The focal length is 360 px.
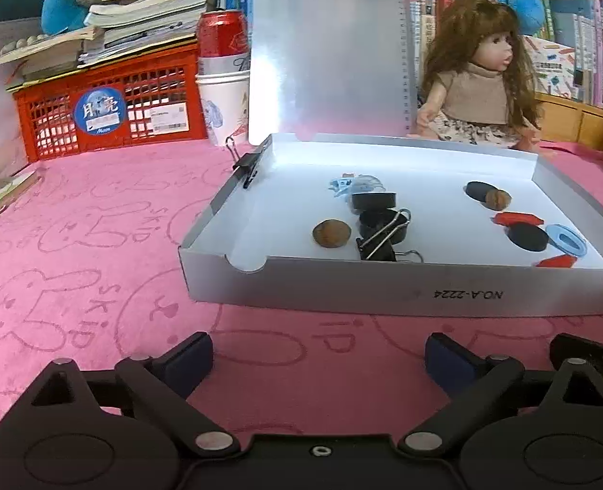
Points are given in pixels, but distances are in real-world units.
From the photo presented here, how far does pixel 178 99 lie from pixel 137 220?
0.908 feet

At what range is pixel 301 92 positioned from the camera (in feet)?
1.420

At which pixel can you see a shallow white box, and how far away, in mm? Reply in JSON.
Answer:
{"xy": [419, 292], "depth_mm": 165}

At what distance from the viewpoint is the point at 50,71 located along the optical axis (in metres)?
0.434

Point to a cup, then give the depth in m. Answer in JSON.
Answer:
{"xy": [223, 70], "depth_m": 0.396}

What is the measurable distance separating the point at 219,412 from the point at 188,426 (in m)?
0.077

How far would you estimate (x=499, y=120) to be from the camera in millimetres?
414

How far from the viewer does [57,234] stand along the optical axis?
26.5cm

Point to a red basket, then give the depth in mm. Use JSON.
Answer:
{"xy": [108, 113], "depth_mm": 481}

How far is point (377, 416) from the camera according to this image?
0.425ft

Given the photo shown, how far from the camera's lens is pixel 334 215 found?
0.265 metres

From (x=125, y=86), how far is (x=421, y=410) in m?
0.553

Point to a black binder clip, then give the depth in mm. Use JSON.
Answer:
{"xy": [378, 247], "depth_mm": 211}

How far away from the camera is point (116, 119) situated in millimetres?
487

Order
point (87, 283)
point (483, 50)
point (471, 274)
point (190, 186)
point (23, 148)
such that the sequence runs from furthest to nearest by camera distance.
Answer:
1. point (23, 148)
2. point (483, 50)
3. point (190, 186)
4. point (87, 283)
5. point (471, 274)

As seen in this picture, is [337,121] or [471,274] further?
[337,121]

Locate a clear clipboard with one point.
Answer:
(328, 46)

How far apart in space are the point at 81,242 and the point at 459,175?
0.358m

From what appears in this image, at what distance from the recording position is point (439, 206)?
10.99 inches

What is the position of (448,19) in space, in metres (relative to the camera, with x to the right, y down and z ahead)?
(0.187, -0.295, 0.369)

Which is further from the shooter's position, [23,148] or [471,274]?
[23,148]

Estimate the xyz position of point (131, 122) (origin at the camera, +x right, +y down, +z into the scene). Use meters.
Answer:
(-0.266, -0.190, 0.488)
